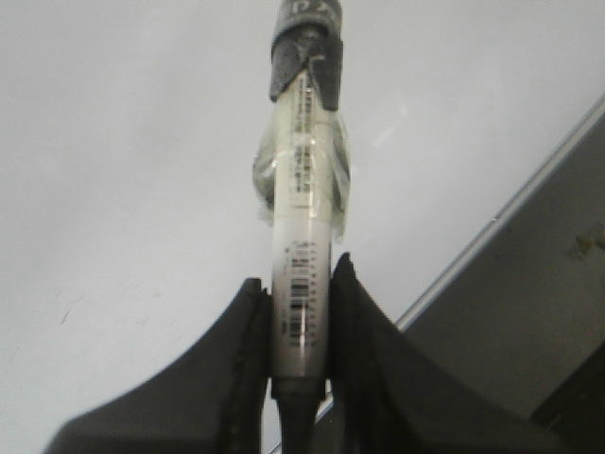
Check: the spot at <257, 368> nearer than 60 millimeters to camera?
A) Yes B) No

B

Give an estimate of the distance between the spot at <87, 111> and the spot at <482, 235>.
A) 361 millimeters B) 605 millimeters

A

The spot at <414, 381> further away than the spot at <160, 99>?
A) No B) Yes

A

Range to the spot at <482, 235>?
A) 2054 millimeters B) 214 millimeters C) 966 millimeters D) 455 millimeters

D

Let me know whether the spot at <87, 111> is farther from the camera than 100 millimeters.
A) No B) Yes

B

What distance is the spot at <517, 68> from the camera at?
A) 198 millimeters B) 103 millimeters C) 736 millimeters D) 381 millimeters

D

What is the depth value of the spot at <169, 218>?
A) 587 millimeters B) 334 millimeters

B

